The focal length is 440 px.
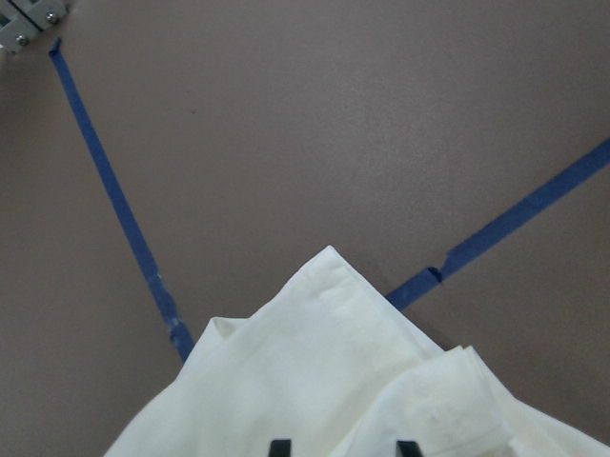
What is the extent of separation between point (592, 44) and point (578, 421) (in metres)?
0.192

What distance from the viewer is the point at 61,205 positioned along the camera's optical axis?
307mm

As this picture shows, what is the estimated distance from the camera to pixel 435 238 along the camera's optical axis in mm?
219

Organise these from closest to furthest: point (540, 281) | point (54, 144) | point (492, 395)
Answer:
point (492, 395)
point (540, 281)
point (54, 144)

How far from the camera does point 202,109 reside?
0.303m

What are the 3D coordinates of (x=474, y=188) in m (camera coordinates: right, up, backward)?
(0.085, 0.019, -0.223)

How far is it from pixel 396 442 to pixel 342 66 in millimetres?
217

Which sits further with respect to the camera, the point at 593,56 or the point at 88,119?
the point at 88,119

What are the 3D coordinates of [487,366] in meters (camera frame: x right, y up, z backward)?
(0.078, -0.060, -0.190)

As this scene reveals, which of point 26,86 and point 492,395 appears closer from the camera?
point 492,395

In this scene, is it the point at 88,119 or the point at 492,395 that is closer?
the point at 492,395

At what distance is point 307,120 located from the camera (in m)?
0.273

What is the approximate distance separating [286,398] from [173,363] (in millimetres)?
67

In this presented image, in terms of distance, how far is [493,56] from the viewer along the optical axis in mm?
251

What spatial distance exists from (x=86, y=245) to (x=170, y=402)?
4.90 inches

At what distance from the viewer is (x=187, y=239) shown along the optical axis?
264 millimetres

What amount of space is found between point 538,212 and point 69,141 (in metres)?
0.320

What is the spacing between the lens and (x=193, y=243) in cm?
26.2

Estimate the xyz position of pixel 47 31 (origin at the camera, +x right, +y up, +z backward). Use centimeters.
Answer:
(-23.3, 17.6, -39.4)

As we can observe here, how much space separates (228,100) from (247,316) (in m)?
0.151

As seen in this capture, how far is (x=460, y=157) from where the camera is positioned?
23.2 centimetres

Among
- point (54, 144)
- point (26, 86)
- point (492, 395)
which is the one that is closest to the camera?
point (492, 395)

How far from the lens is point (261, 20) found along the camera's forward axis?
0.321 meters
